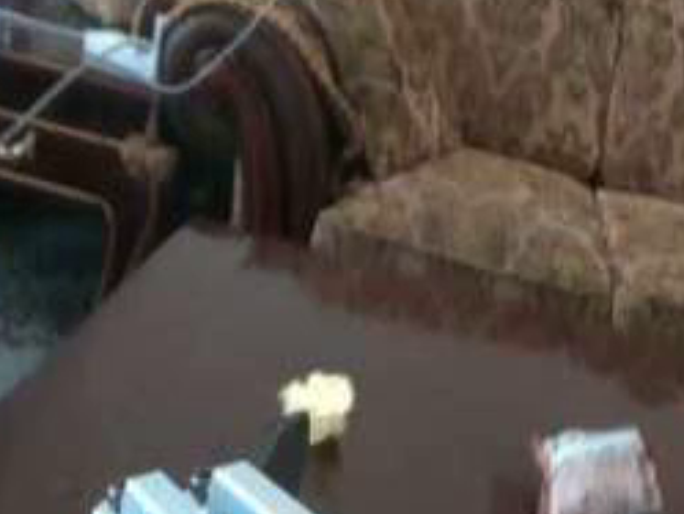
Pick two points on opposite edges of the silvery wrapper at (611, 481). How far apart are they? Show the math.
Real size ~ 9.8 cm
Opposite edges: (540, 485), (658, 480)
Size in pixels = sqrt((658 - 540)**2 + (485 - 480)**2) = 118 px
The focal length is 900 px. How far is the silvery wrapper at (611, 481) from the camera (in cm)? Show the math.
Distance from the camera = focal length * real size / size in pixels = 900 * 9.8 / 118 = 74.7 cm
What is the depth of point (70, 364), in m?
0.769
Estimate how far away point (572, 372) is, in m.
0.995
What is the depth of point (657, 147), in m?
2.089
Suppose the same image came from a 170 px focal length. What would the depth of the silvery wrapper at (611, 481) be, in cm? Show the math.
Distance from the camera = focal length * real size / size in pixels = 170 * 9.8 / 118 = 14.1 cm
